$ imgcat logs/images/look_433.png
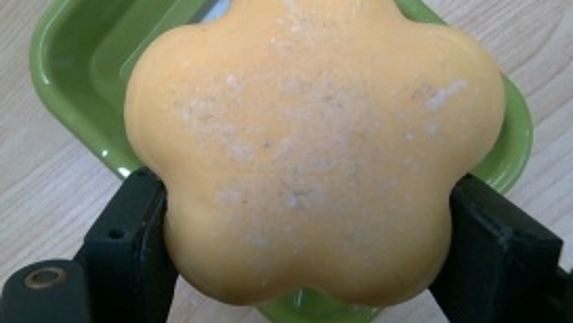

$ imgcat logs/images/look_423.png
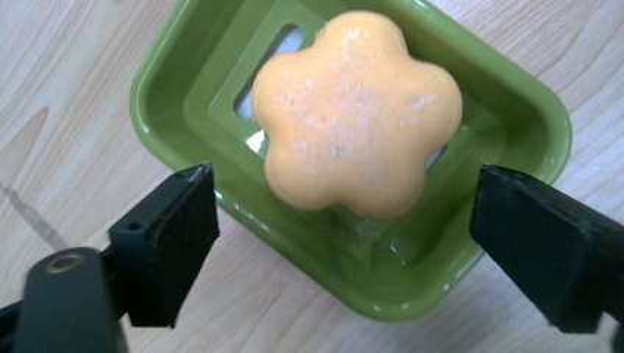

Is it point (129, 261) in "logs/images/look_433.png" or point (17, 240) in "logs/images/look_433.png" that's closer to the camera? Point (129, 261) in "logs/images/look_433.png"
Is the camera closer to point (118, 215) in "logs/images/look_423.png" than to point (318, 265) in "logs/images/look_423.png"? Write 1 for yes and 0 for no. 0
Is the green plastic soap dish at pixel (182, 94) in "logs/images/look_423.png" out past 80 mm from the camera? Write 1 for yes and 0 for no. 1
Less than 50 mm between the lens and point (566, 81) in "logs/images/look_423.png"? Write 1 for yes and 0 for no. 0
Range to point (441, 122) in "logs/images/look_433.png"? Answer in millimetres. Around 72 mm
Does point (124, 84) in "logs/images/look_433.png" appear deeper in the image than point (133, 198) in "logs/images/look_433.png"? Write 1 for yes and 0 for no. 1
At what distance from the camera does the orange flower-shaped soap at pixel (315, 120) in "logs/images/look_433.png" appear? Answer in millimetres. Around 70 mm
